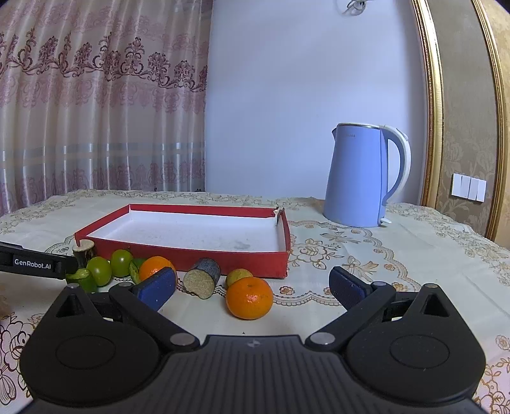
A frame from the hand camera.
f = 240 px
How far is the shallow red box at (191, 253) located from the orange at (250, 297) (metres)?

0.100 metres

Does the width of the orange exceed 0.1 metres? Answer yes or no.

no

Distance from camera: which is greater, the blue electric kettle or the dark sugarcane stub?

the blue electric kettle

